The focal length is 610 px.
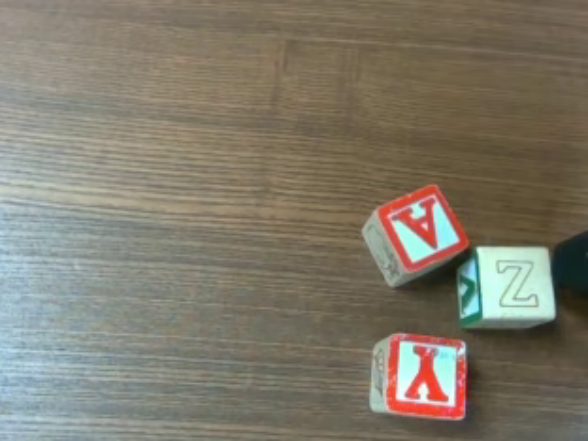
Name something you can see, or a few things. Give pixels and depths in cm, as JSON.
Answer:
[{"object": "cube", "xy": [417, 236], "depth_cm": 24.3}]

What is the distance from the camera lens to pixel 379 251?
26.1 centimetres

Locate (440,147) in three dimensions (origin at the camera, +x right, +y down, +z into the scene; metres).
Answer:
(0.069, -0.034, 0.289)

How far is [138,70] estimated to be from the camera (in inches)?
11.51

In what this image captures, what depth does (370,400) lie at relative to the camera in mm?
251

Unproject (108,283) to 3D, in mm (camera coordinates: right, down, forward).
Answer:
(-79, 27, 260)

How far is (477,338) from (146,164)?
165 mm

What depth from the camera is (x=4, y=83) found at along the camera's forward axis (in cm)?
28.6

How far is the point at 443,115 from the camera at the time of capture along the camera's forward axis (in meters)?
0.295

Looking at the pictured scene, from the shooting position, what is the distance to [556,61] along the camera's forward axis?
308 mm

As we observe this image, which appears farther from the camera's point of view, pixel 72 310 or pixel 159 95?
pixel 159 95

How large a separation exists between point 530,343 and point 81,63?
0.241 m

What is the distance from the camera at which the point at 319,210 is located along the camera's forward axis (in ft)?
0.904

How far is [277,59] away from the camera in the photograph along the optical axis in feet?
0.980

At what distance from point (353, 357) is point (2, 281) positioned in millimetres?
151

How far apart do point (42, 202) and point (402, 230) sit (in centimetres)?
15.6

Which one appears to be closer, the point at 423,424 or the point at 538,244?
the point at 423,424

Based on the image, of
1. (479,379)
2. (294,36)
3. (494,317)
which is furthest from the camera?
(294,36)
